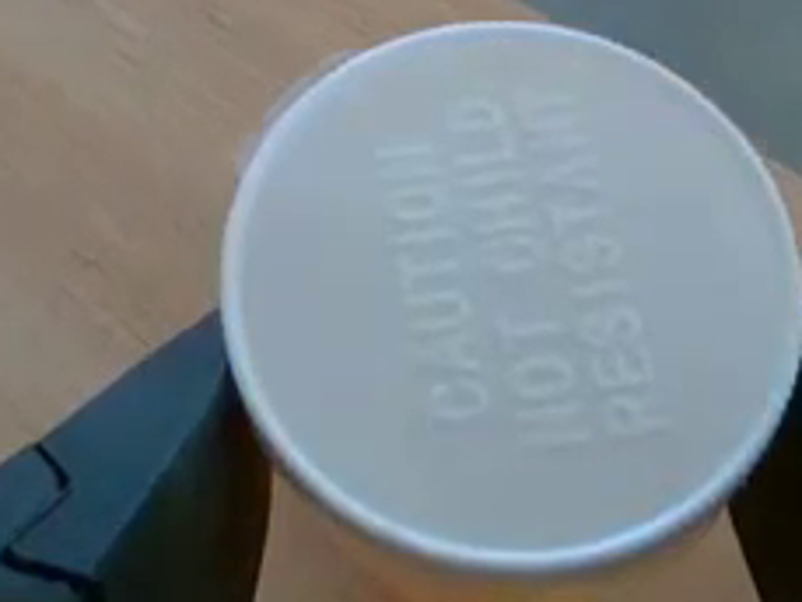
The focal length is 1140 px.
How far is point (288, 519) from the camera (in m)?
0.143
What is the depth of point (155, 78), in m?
0.176
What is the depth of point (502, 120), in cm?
8.9
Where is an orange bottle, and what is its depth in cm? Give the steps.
Position in the image: (506, 320)
Endpoints: (377, 46), (655, 572)
Size in pixels = √((655 - 377)² + (572 - 46)²) = 595 px
Actual size ≈ 4.5 cm
Distance = focal length · actual size / size in pixels = 1140 · 4.5 / 595 = 8.6 cm
